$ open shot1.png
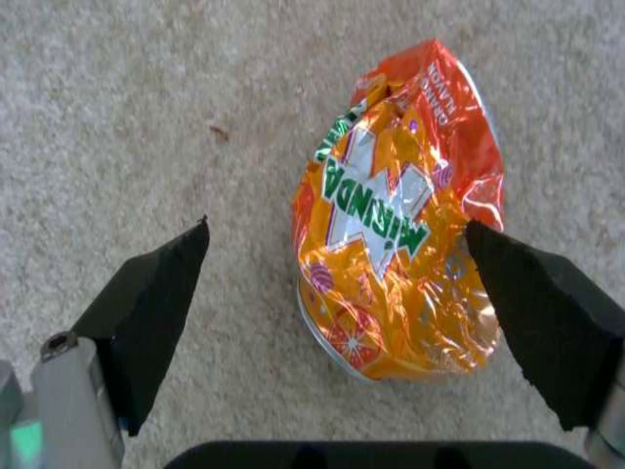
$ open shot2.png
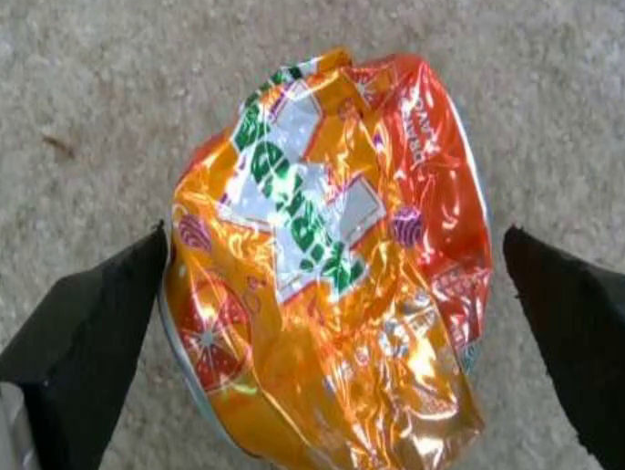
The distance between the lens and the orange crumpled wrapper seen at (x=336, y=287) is 0.105 meters.
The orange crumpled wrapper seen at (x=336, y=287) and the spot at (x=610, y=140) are 0.116 meters apart.
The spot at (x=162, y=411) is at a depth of 0.144 meters.
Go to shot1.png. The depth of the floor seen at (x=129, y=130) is 0.167 meters.
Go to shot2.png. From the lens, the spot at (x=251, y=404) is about 0.104 meters away.
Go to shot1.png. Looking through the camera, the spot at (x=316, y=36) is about 0.158 meters away.
